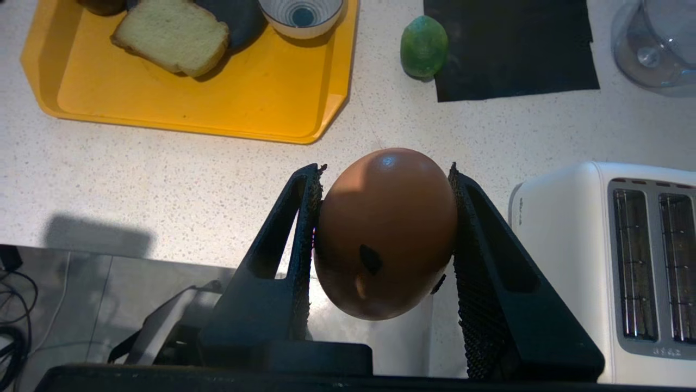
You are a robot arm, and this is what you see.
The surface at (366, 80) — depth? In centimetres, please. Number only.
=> 48.6
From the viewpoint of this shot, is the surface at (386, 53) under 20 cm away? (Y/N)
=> N
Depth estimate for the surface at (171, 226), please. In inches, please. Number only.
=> 17.1
